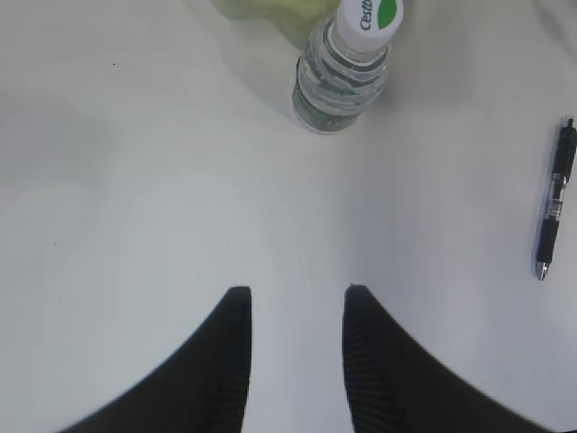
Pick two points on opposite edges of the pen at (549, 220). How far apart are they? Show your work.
Physical size ≈ 14.8 cm
Edge pixels: (537, 278), (572, 119)
Size in pixels = √((572 − 537)² + (278 − 119)²) = 163 px
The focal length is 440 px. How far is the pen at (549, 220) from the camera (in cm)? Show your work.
Depth = focal length × physical size ÷ size in pixels = 440 × 14.8 ÷ 163 = 40.0 cm
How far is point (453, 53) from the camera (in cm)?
40.7
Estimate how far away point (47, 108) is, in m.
0.387
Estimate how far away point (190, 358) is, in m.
0.082
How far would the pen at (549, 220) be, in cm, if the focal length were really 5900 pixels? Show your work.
Depth = focal length × physical size ÷ size in pixels = 5900 × 14.8 ÷ 163 = 535.7 cm
